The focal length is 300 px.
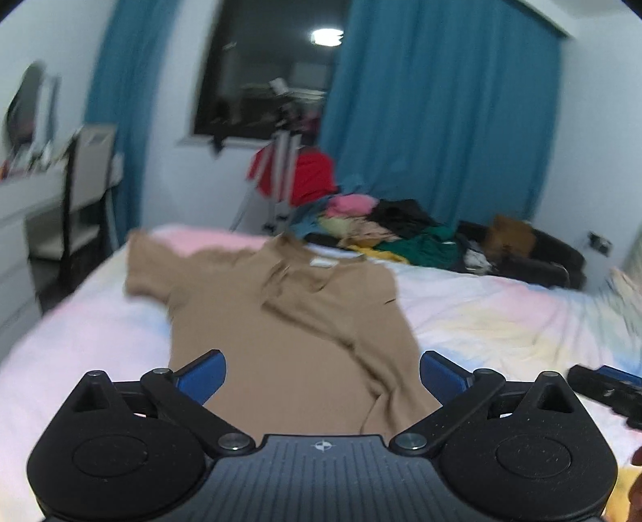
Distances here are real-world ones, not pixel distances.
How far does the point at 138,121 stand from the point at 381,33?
4.845ft

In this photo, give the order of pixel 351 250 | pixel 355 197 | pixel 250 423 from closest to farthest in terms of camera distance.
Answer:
1. pixel 250 423
2. pixel 351 250
3. pixel 355 197

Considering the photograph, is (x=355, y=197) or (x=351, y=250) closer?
(x=351, y=250)

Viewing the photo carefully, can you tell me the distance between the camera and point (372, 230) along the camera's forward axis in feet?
4.338

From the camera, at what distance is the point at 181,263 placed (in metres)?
0.480

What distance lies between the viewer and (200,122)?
159.6 cm

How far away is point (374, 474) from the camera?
0.048 metres

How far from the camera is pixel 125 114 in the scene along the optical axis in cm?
135.8

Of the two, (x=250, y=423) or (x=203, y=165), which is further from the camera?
(x=203, y=165)

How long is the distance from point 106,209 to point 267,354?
1654mm

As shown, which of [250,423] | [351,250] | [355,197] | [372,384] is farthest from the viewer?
[355,197]

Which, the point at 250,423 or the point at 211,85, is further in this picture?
the point at 211,85

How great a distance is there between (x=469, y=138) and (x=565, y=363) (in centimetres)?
154.5

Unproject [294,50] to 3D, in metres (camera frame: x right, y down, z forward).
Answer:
(-0.166, -1.281, 1.507)

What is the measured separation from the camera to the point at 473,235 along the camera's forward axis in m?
1.712

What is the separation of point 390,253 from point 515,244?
87.8 centimetres

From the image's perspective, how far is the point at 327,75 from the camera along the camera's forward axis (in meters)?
1.573

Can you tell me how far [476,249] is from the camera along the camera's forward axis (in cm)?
161.9

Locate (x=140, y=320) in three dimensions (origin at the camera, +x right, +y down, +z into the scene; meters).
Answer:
(-0.231, 0.073, 0.331)

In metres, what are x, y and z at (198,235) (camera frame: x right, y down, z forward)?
(-0.259, -0.056, 0.603)

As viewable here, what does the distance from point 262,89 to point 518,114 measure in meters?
1.628

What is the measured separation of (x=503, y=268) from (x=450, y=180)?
2.328 ft

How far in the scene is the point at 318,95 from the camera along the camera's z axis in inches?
63.46
